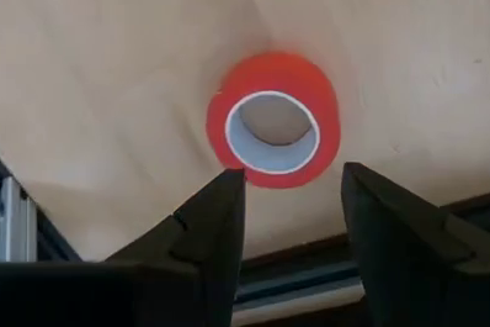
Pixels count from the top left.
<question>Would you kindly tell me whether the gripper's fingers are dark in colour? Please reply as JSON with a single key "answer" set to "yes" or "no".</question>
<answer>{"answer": "yes"}</answer>
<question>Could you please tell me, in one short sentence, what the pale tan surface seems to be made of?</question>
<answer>It seems to be made of wood.</answer>
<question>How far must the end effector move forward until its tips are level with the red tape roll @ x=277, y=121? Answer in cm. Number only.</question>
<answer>8.4</answer>
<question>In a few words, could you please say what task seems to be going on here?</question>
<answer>Reaching for a roll of tape</answer>
